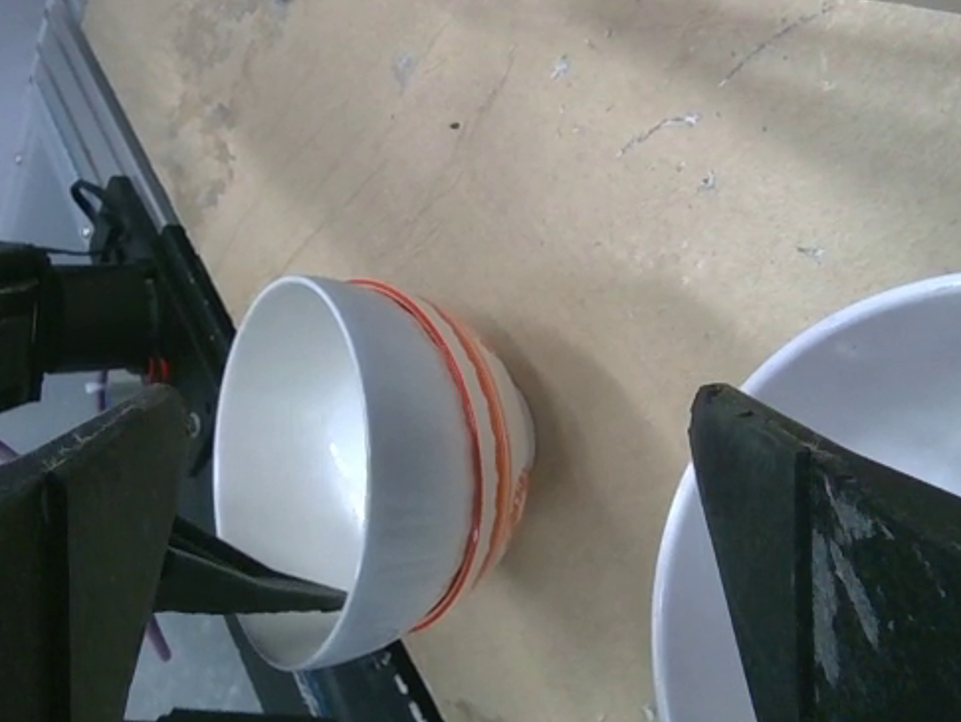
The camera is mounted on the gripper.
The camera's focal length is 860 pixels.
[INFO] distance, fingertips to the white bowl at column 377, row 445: 7.3 centimetres
